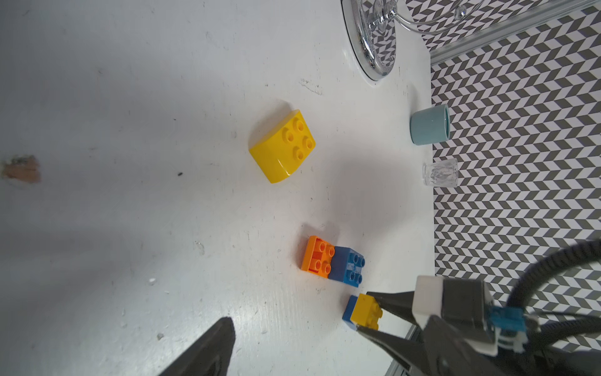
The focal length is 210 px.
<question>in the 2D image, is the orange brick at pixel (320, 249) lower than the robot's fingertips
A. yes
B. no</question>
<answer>B</answer>
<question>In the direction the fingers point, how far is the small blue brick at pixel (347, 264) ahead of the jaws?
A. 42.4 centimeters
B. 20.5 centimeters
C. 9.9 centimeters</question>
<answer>C</answer>
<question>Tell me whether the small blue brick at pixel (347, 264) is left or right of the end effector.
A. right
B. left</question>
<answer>A</answer>
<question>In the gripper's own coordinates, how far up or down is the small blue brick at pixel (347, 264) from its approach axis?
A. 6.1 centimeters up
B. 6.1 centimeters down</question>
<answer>B</answer>
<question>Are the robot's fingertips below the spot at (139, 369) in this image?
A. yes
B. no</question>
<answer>B</answer>
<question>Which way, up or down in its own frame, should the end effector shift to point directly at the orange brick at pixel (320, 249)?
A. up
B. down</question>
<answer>B</answer>
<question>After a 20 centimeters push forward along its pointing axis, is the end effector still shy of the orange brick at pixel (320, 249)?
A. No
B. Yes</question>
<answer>A</answer>
